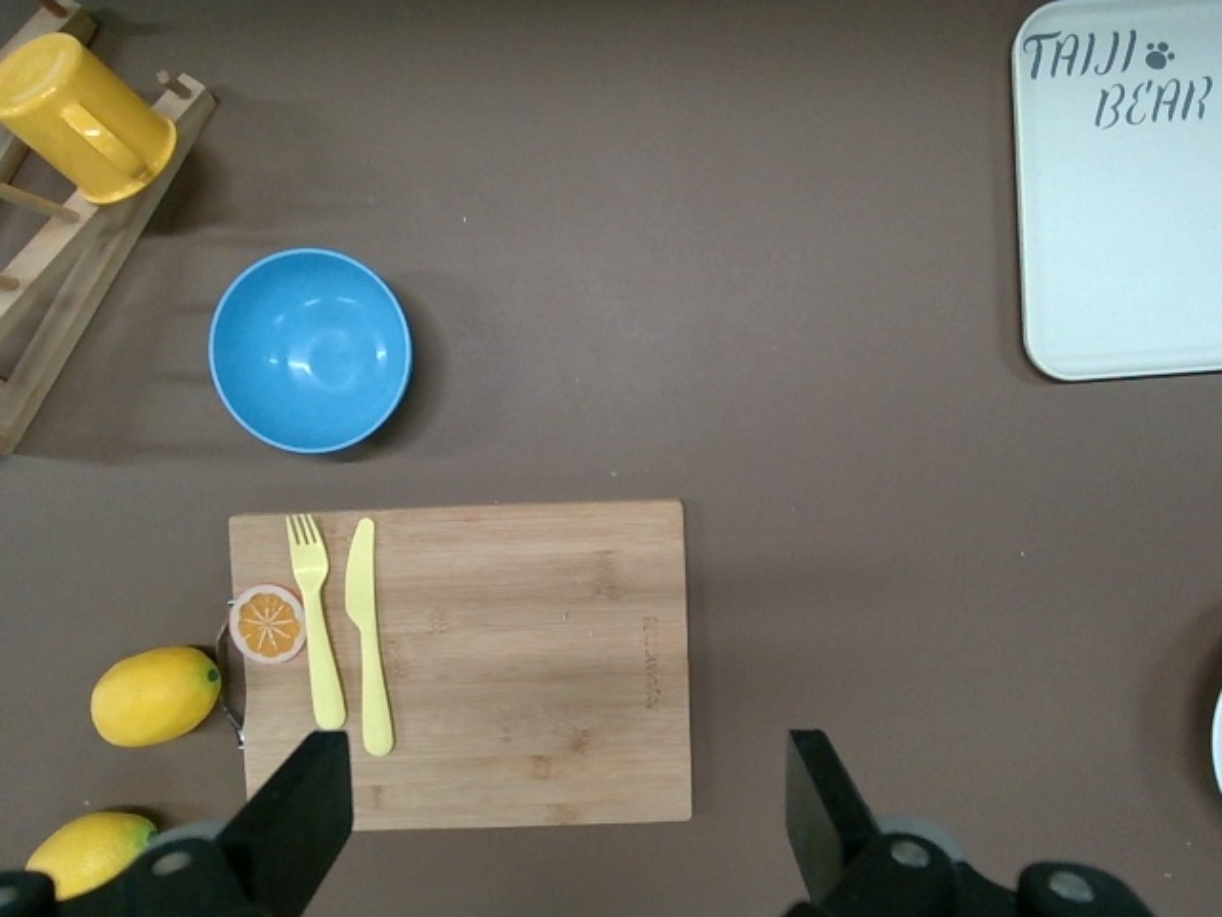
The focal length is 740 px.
Question: I need the width of the wooden cutting board. (Unit: mm) No need to be exact. Just the number.
Answer: 251

Question: From where this photo was taken, how far away is the wooden cutting board? (Unit: mm) No need to be exact. Just the number.
Answer: 541

